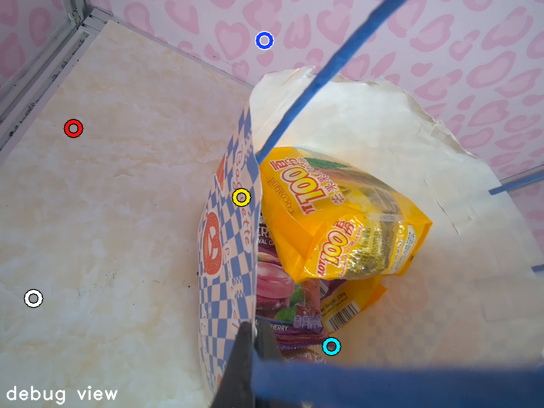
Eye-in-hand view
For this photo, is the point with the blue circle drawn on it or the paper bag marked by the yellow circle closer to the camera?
The paper bag marked by the yellow circle.
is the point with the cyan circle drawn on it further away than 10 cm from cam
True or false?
True.
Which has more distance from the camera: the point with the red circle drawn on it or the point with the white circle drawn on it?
The point with the red circle drawn on it.
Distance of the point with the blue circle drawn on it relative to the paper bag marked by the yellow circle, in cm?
48.1 cm.
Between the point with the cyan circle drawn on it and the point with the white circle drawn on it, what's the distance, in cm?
33.2 cm.
